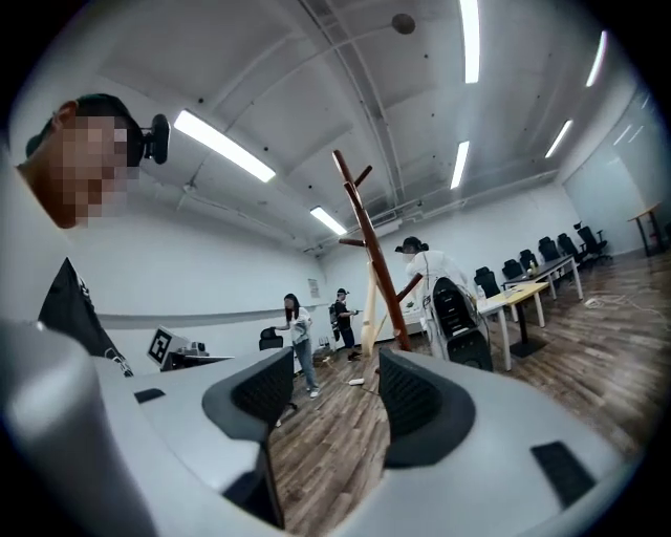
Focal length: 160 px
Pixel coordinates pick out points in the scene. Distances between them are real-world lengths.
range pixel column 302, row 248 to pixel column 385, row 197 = 2.5m.
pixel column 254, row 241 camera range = 3.0m.
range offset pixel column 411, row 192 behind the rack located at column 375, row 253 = 3.2m.
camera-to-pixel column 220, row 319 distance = 2.0m.
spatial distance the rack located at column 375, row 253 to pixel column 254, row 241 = 3.1m.
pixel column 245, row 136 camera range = 1.5m.
